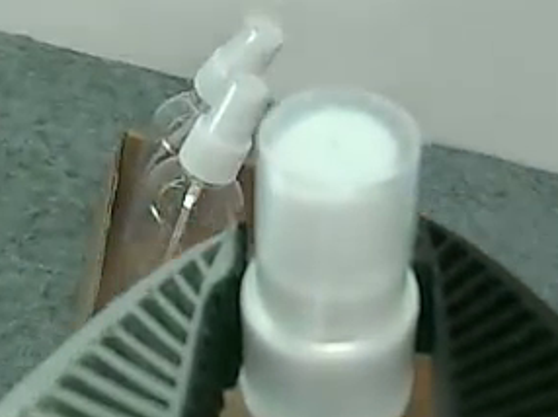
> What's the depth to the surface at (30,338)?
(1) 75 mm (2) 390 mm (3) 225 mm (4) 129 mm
(2)
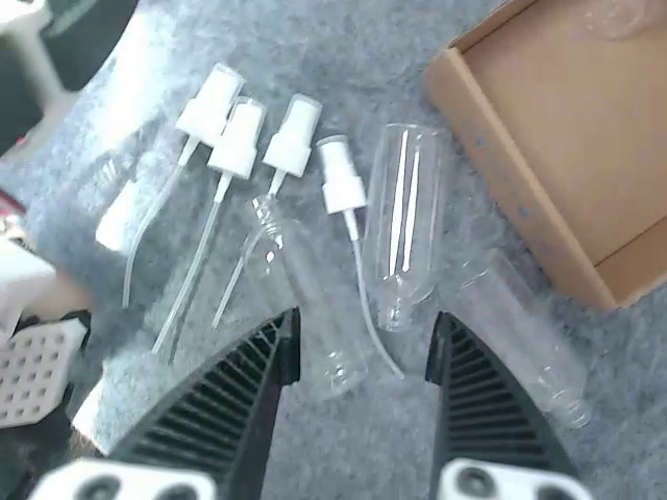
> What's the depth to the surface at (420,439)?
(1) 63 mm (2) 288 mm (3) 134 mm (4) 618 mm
(2)
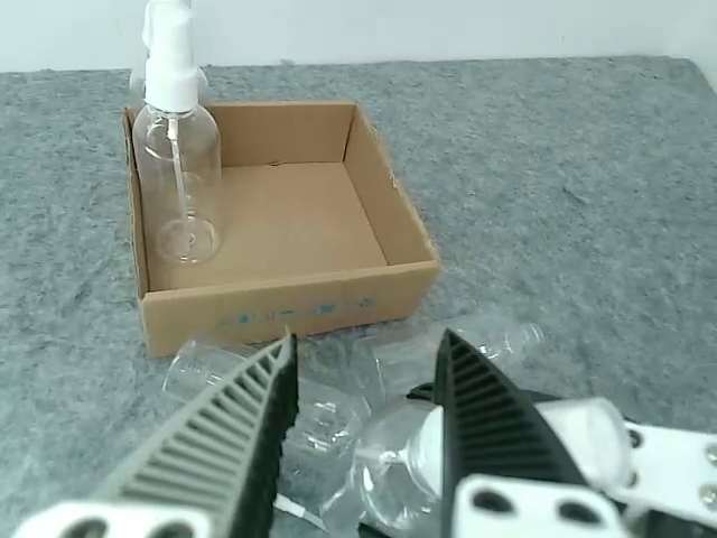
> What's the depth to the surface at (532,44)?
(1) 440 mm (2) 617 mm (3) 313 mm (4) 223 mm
(2)
